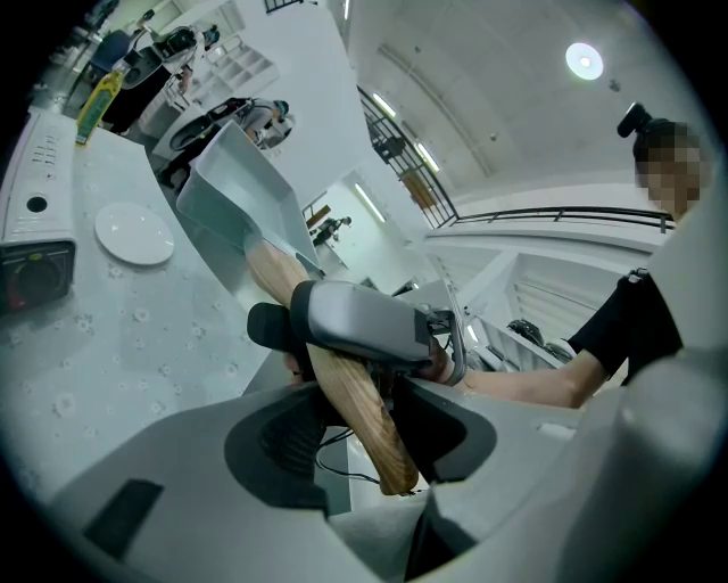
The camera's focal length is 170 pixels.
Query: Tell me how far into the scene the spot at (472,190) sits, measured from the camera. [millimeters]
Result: That's 4514 mm.
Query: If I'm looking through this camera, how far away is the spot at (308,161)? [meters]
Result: I'd say 1.76 m.
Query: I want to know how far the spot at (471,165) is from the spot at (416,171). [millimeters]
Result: Best guess: 2725 mm.
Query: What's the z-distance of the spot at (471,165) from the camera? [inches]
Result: About 167 in.
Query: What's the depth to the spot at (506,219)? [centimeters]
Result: That's 237 cm.
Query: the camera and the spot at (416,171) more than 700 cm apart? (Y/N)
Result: N
